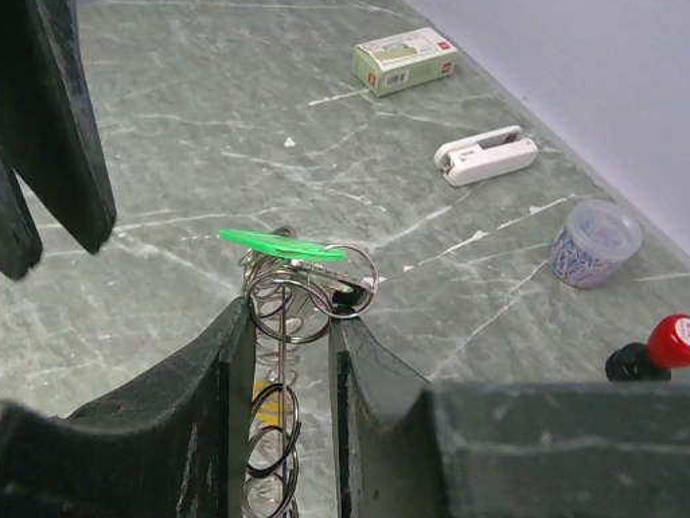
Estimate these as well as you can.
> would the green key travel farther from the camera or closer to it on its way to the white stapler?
farther
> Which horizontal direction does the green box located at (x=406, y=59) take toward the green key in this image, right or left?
left
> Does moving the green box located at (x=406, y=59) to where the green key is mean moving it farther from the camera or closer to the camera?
closer
